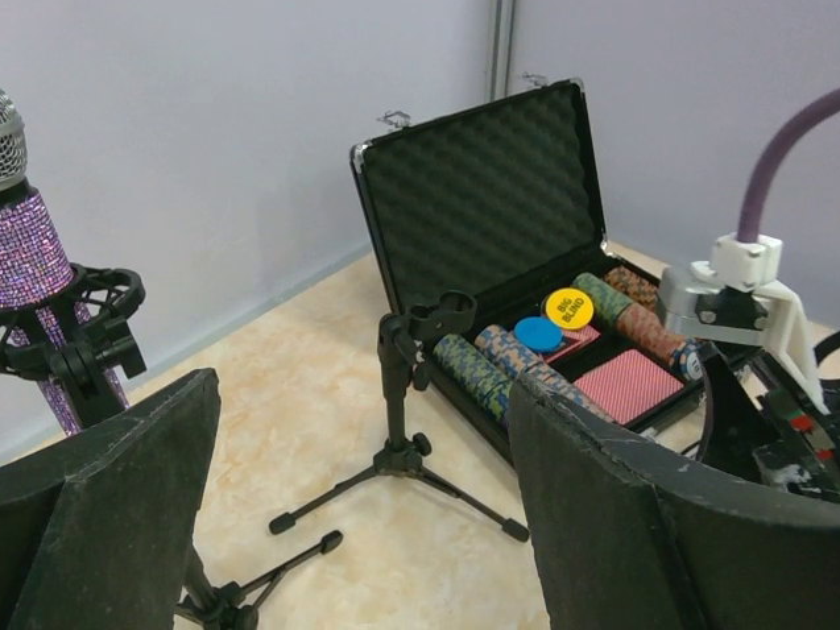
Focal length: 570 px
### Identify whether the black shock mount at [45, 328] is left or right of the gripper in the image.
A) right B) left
B

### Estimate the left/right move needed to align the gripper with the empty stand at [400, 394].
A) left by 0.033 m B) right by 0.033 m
B

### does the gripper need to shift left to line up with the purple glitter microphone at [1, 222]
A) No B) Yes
B

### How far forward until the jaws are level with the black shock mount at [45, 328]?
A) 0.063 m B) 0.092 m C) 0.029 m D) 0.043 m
B

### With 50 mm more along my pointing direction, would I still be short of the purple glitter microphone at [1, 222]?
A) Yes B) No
A

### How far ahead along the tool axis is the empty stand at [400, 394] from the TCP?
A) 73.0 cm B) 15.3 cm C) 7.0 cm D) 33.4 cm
B

